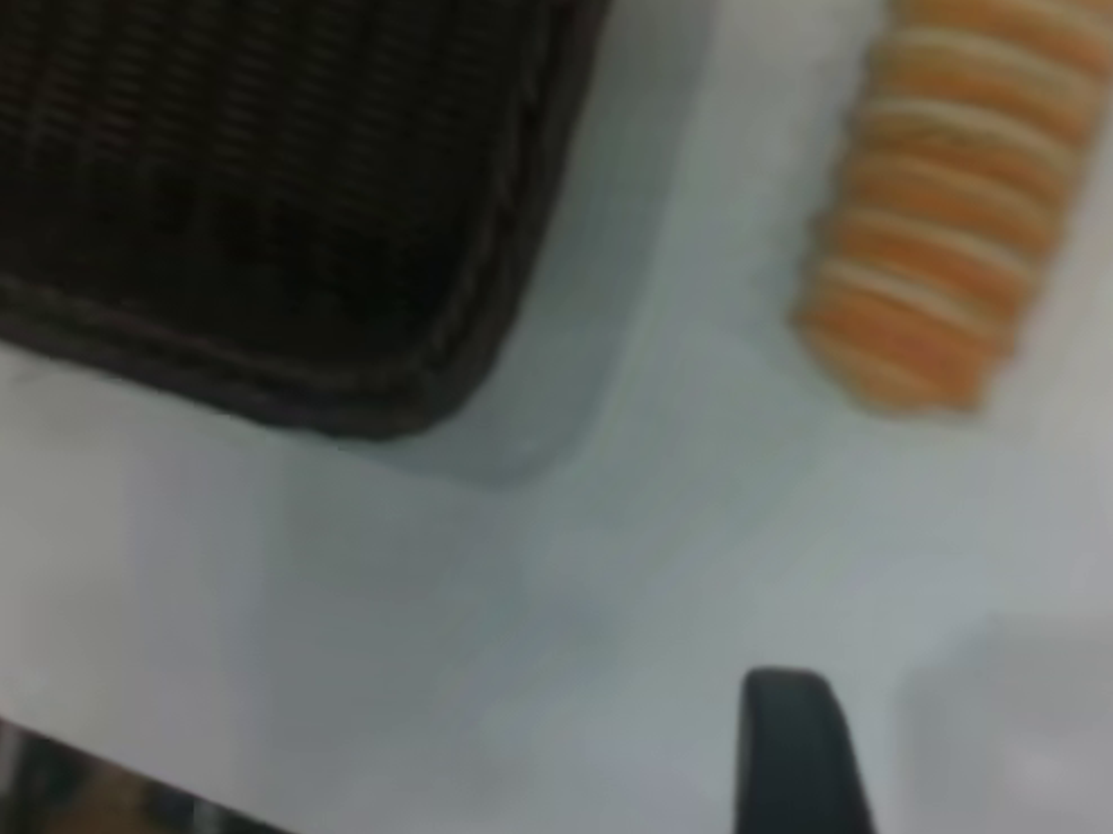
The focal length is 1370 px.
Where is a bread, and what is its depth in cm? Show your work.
Position in the image: (972, 145)
Edge pixels: (856, 103), (1080, 180)
Span in the image = √((1080 − 856)² + (180 − 103)²) = 237 px
Physical span ≈ 5.9 cm
Distance from the camera = focal length × physical span / span in the image = 1370 × 5.9 / 237 = 34.1 cm
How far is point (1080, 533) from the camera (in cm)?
36.0
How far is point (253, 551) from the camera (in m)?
0.42
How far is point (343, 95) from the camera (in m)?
0.42
